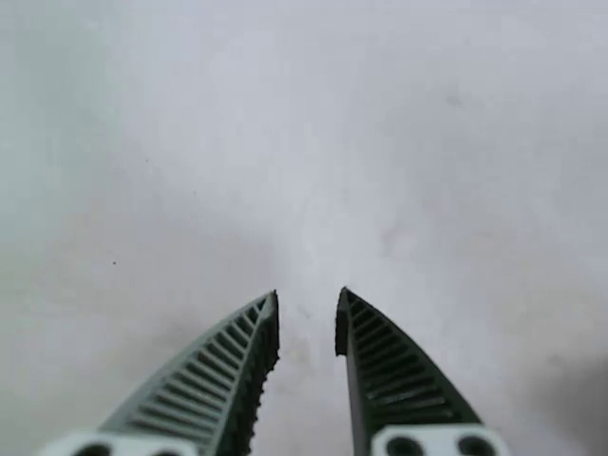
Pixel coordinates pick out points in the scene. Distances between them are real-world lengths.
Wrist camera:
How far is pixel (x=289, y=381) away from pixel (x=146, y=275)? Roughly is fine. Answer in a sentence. From pixel (x=289, y=381) to pixel (x=146, y=275) it is 7 cm.
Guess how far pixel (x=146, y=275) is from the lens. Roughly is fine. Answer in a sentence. The z-distance from the camera to pixel (x=146, y=275) is 16 cm.
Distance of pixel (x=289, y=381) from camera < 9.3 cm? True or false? false
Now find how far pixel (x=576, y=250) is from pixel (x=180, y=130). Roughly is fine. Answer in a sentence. The distance from pixel (x=180, y=130) to pixel (x=576, y=250) is 16 cm.
